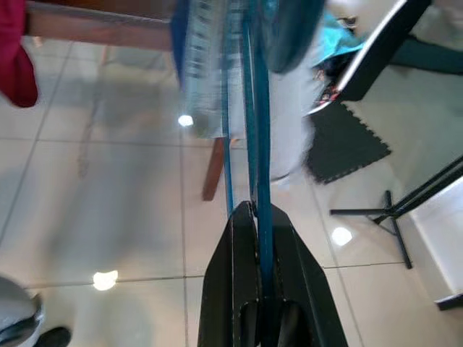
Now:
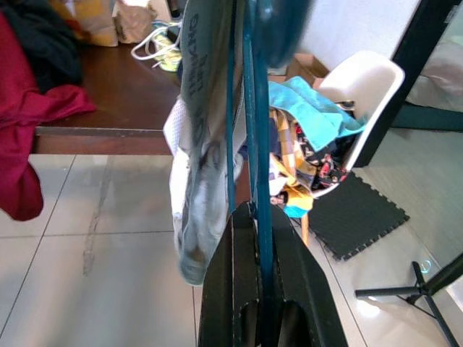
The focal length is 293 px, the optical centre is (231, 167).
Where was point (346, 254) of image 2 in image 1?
[326, 179]
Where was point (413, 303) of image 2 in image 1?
[379, 223]
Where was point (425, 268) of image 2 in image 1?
[396, 197]
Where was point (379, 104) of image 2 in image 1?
[381, 22]
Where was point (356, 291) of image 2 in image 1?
[331, 210]
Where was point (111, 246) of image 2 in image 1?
[104, 154]
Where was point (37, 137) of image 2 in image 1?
[28, 15]
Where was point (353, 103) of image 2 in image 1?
[355, 19]
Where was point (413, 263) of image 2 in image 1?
[386, 192]
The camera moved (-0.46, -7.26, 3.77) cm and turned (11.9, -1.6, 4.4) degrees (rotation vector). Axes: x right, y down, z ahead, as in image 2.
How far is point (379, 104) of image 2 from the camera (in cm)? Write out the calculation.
Same point in image 1: (381, 22)
Lens distortion: small
With the camera's turn undone = (381, 22) rotated by (-11.9, 1.6, -4.4) degrees = (370, 80)
Shift in y = 80 - 104 = -24 px
Pixels from centre = 80 - 167 = -87 px
Depth = (focal length * move down - pixels from centre * move ahead) / shift = (293 * (-7.26) - (-87) * 3.77) / (-24) = (-2127.18 - (-327.99)) / (-24) = -1799.19 / (-24) = 75.0 cm
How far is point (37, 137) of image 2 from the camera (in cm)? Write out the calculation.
Same point in image 1: (28, 15)
Lens distortion: small
With the camera's turn undone = (28, 15) rotated by (-11.9, 1.6, -4.4) degrees = (46, 101)
Shift in y = 101 - 137 = -36 px
Pixels from centre = 101 - 167 = -66 px
Depth = (focal length * move down - pixels from centre * move ahead) / shift = (293 * (-7.26) - (-66) * 3.77) / (-36) = (-2127.18 - (-248.82)) / (-36) = -1878.36 / (-36) = 52.2 cm
